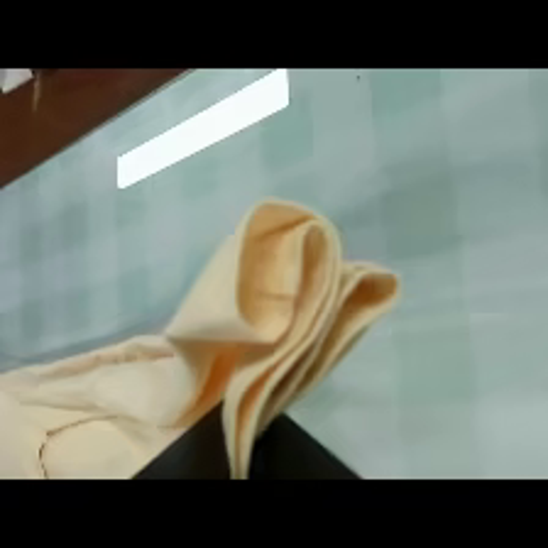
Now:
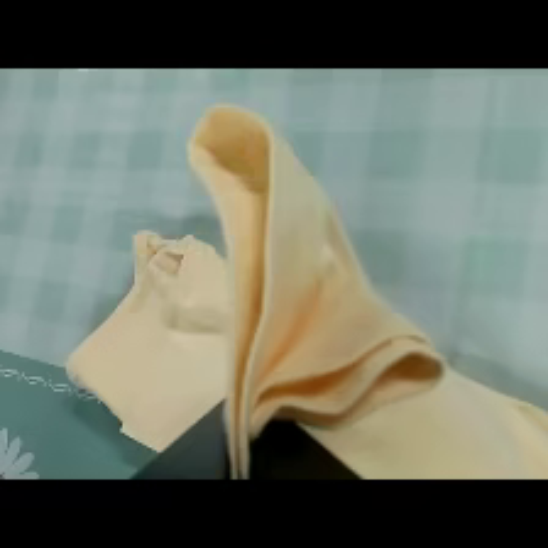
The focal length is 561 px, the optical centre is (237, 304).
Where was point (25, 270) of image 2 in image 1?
out of view
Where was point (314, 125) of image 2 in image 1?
[140, 271]
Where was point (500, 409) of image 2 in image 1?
out of view
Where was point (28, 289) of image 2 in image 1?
out of view
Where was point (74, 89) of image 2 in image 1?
out of view
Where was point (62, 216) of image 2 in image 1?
out of view
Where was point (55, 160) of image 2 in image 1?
out of view
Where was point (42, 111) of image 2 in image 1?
out of view
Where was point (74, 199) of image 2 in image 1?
out of view
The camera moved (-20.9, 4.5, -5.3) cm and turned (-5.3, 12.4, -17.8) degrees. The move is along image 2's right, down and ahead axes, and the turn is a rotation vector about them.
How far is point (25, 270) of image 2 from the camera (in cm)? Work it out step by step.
In image 1: out of view, so can't triangulate
Estimated depth ~ 58.9 cm
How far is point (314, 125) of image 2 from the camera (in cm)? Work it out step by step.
In image 1: (140, 271)
Lens distortion: small
With the camera's turn undone = (140, 271) rotated by (5.3, -12.4, 17.8) degrees = (33, 165)
Shift in x = 33 - 314 = -281 px
Pixels from centre = 33 - 237 = -204 px
Depth = (focal length * move right - pixels from centre * move ahead) / shift = (561 * (-20.9) - (-204) * (-5.3)) / (-281) = (-11724.9 - 1081.2) / (-281) = -12806.1 / (-281) = 45.6 cm
